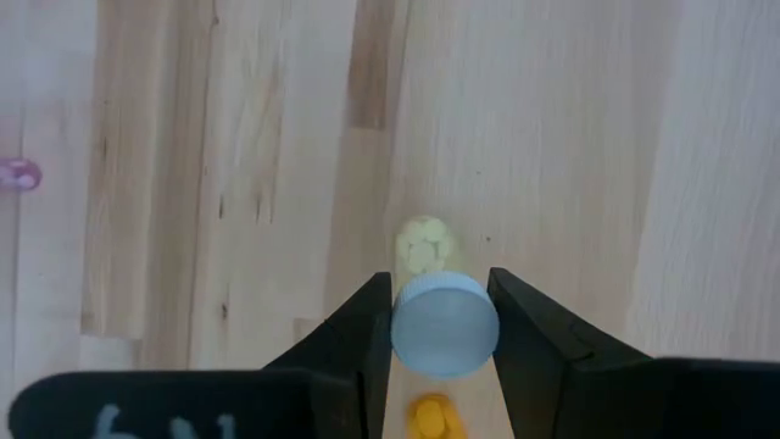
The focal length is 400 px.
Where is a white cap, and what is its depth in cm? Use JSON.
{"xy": [445, 317], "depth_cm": 9.4}
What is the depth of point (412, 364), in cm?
9.6
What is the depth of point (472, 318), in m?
0.094
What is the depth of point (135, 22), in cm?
27.2
